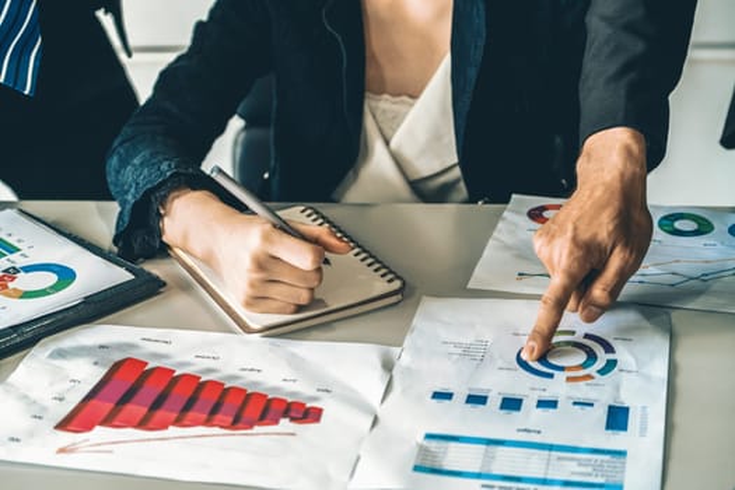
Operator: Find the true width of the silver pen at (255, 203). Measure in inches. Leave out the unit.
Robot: 0.4
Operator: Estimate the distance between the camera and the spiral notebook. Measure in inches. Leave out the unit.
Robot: 42.6
